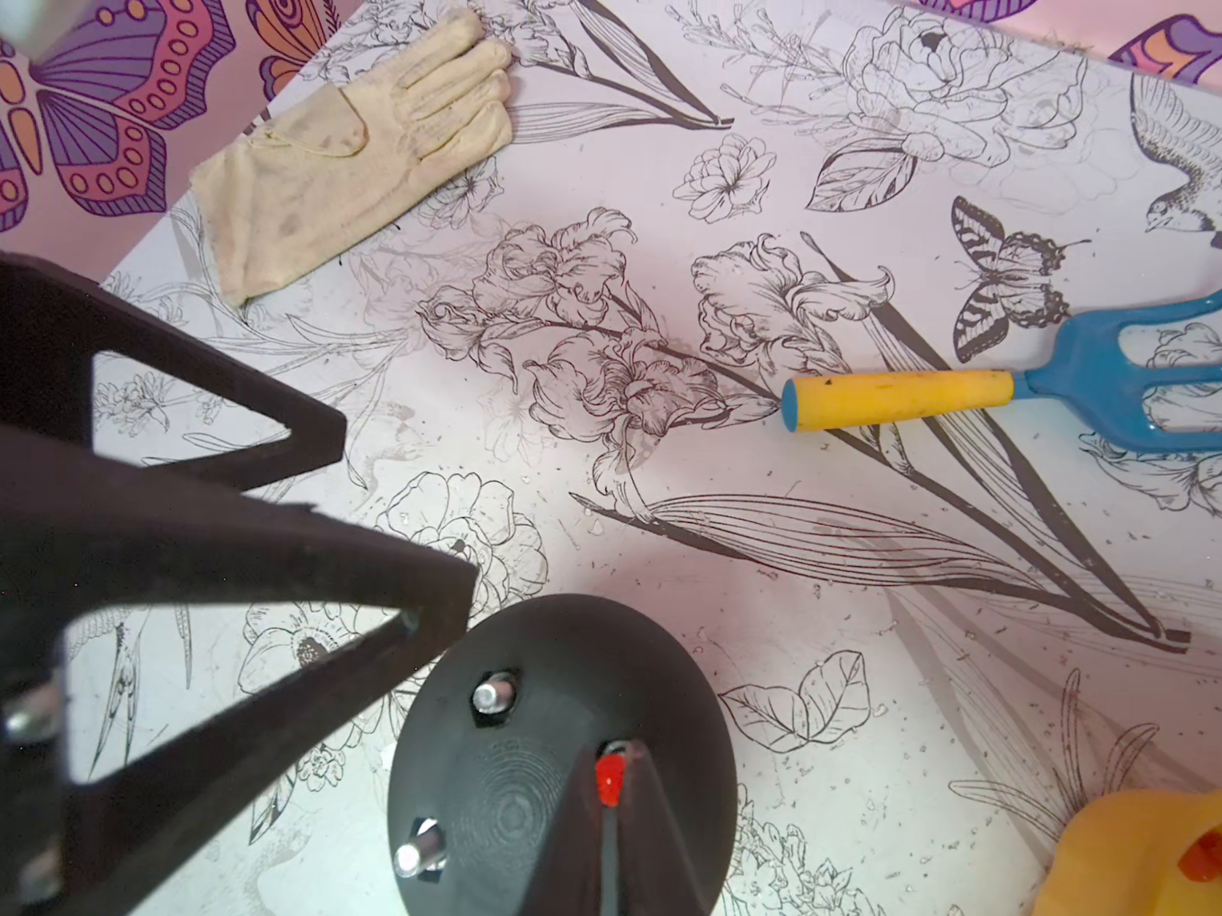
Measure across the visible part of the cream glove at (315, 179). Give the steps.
Actual span: about 23.8 cm
Endpoints: (211, 242), (507, 63)
Span in the image = sqrt((507 - 211)^2 + (242 - 63)^2) = 346 px
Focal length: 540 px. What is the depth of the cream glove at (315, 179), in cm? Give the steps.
Distance from the camera = focal length * actual span / span in the image = 540 * 23.8 / 346 = 37.1 cm
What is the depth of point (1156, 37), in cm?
31.9
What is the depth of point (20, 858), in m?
0.06
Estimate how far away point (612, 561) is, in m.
0.28
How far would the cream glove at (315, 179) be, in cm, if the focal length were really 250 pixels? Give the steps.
Distance from the camera = focal length * actual span / span in the image = 250 * 23.8 / 346 = 17.2 cm
